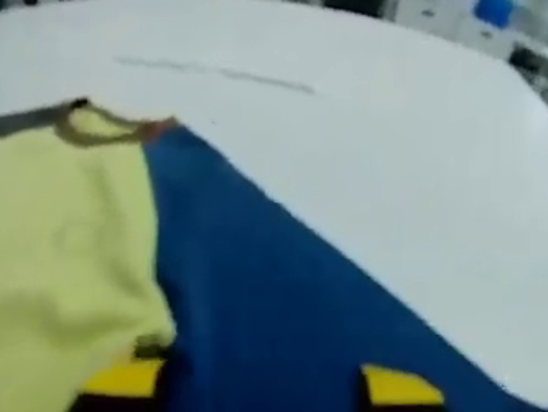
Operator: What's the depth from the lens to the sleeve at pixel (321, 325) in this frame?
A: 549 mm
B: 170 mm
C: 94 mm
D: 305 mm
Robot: B
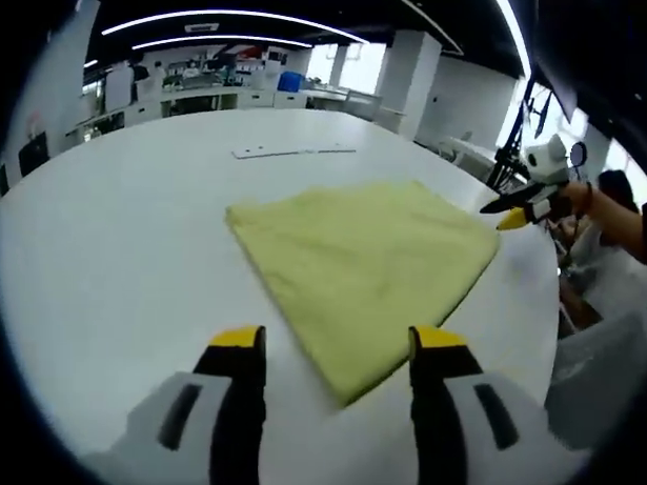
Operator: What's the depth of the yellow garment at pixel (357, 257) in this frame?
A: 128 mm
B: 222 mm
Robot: B
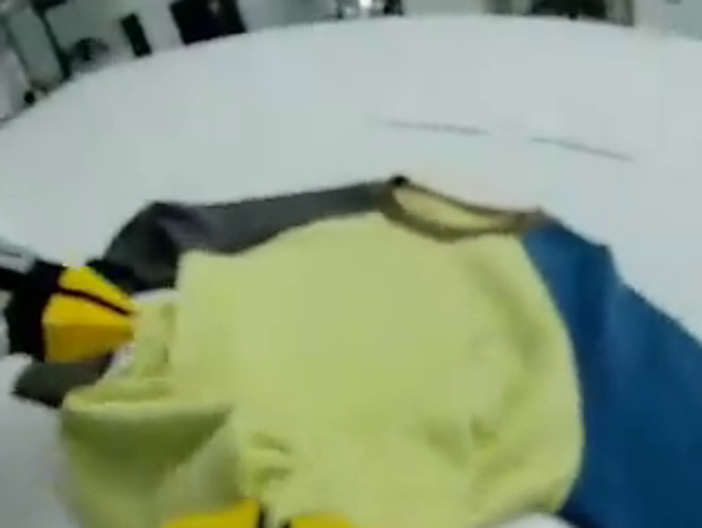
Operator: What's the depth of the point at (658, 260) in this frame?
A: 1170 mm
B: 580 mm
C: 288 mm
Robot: C
